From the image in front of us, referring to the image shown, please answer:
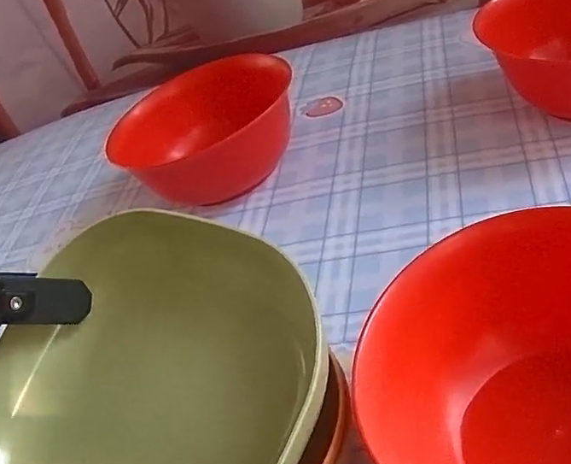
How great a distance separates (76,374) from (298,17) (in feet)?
1.530

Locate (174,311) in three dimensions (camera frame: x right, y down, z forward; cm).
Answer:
(-4.2, 2.9, 23.7)

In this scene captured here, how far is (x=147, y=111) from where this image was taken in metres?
0.400

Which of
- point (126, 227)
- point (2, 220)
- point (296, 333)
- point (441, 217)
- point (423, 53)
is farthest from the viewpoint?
point (2, 220)

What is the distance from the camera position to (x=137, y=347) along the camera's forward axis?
23.7cm

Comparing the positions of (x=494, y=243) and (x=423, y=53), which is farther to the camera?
(x=423, y=53)

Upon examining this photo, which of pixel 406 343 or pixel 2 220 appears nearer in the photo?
pixel 406 343

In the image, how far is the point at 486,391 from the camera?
211 mm

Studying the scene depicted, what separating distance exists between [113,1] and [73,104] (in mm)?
149

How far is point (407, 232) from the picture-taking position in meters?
0.297

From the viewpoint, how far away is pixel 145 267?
251 millimetres

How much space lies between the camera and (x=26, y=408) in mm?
225

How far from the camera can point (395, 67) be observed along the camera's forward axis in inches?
16.74

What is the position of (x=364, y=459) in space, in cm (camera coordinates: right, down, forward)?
(2.8, 7.8, 21.2)

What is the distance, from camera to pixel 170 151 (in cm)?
40.3

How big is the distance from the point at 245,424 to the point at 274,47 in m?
0.501

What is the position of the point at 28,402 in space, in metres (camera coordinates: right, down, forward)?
(-0.100, 0.064, 0.228)

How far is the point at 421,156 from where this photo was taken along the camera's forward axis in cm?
33.9

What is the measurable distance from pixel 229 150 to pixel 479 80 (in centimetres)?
16.5

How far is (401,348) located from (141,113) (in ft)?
0.870

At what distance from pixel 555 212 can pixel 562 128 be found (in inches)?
5.37

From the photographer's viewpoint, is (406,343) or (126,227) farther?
(126,227)

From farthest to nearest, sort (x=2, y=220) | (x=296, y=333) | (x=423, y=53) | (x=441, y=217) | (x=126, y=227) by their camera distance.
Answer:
(x=2, y=220), (x=423, y=53), (x=441, y=217), (x=126, y=227), (x=296, y=333)
